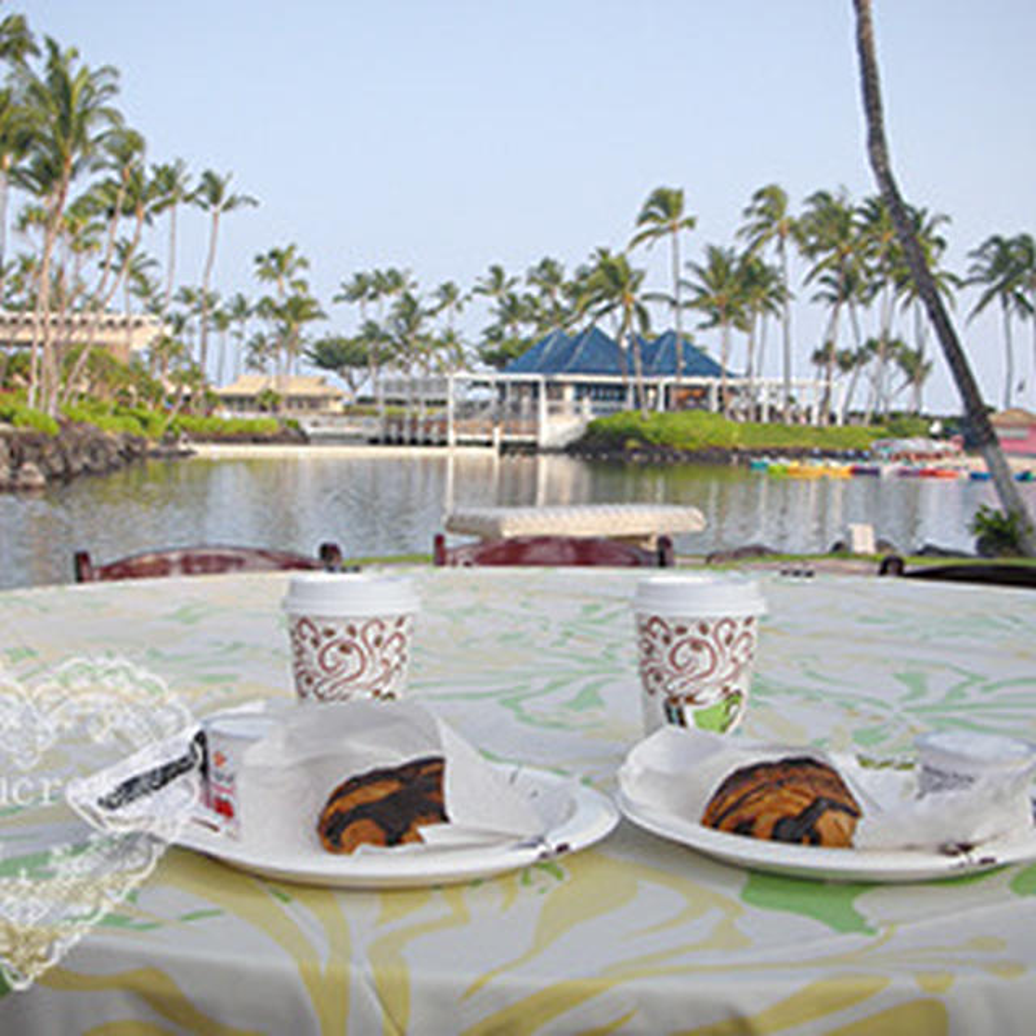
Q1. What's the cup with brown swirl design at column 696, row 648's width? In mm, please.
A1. 83 mm.

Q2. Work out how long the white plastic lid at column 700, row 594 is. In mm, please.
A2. 90 mm.

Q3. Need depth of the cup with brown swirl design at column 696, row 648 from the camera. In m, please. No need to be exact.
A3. 1.39 m.

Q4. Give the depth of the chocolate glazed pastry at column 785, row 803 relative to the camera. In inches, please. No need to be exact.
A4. 47 in.

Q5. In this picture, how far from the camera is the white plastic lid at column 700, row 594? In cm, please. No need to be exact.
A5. 138 cm.

